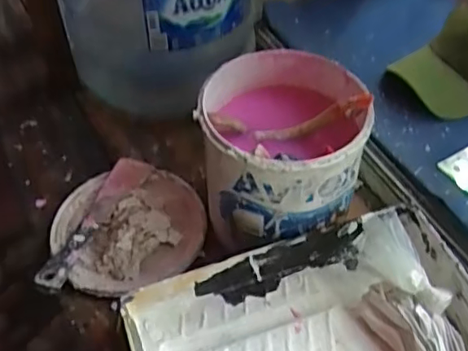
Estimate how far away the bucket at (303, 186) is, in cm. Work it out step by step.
Endpoints: (281, 49), (281, 238)
Actual span ≈ 21.5 cm
Span in the image = 238 - 49 = 189 px
Focal length ≈ 580 px
Distance = focal length * actual span / span in the image = 580 * 21.5 / 189 = 66.0 cm
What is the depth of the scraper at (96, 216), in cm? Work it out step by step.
Endpoints: (139, 161), (41, 286)
Actual span ≈ 19.5 cm
Span in the image = sqrt((139 - 41)^2 + (286 - 161)^2) = 159 px
Distance = focal length * actual span / span in the image = 580 * 19.5 / 159 = 71.1 cm
